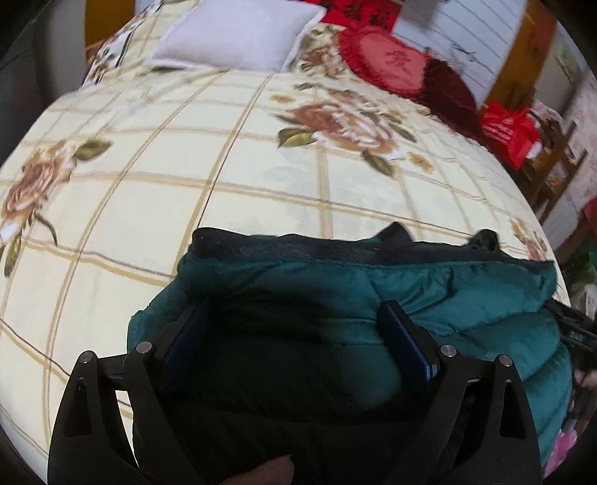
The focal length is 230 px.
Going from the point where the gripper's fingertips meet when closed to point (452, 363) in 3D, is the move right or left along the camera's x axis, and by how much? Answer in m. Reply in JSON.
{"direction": "right", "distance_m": 0.056}

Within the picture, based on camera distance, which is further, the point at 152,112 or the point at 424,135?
the point at 424,135

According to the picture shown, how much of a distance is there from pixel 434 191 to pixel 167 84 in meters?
0.49

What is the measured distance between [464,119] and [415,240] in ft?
3.25

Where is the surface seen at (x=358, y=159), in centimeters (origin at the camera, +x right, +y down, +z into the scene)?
(7.9, -10.7, 26.7)

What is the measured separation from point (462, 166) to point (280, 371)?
1.613 ft

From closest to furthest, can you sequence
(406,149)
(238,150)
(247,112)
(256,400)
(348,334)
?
(256,400), (348,334), (238,150), (247,112), (406,149)

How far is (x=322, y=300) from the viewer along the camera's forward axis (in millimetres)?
117

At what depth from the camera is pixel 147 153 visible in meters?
0.20

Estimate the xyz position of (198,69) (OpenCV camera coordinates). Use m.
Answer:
(-0.235, -0.422, 0.397)

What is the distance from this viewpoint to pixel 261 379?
9.8 cm

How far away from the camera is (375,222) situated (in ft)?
0.69

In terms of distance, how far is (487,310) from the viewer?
12.2 centimetres

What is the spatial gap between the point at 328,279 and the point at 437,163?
0.35m

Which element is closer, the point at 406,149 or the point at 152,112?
the point at 152,112

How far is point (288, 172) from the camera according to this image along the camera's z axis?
0.735ft

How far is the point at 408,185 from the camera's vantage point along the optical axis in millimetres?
259

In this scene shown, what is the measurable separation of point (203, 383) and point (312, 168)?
0.22 meters

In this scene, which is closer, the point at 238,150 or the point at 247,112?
the point at 238,150

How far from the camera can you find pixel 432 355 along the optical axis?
67mm

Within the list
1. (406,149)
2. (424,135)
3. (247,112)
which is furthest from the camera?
(424,135)

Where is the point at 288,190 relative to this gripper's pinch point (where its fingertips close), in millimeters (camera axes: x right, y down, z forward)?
(-6, -85, 79)

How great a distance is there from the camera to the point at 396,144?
32.2 cm

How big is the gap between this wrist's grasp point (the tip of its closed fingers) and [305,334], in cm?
2.1

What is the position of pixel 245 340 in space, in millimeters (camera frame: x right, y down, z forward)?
(-26, 50, 111)

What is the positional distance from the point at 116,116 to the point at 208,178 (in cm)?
24.1

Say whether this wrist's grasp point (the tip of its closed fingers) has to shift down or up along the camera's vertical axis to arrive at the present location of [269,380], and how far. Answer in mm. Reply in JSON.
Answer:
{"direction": "down", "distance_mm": 32}
